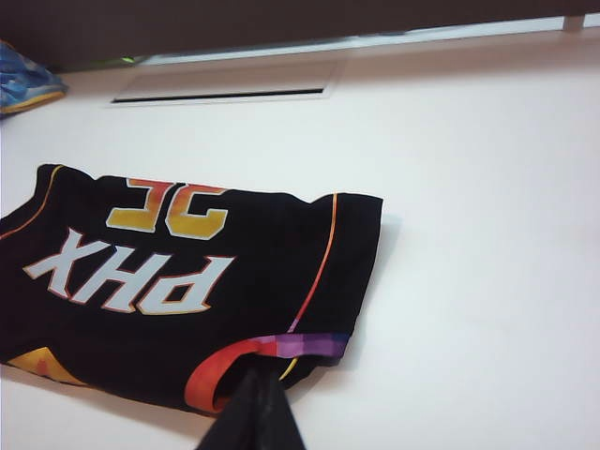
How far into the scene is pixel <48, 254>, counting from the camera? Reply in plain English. The z-distance from the camera to pixel <48, 254> is 441mm.
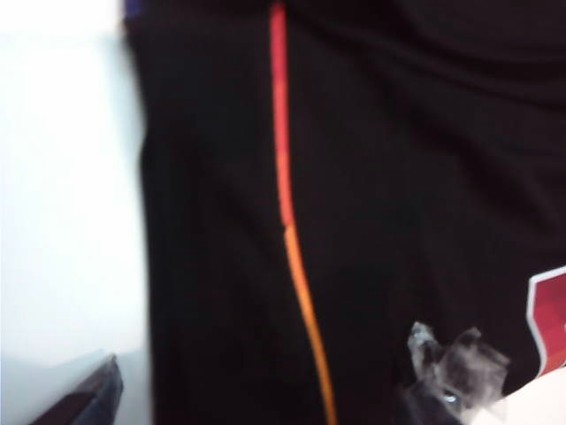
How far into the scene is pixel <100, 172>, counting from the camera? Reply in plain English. The z-distance from the camera to pixel <100, 172> is 101mm.
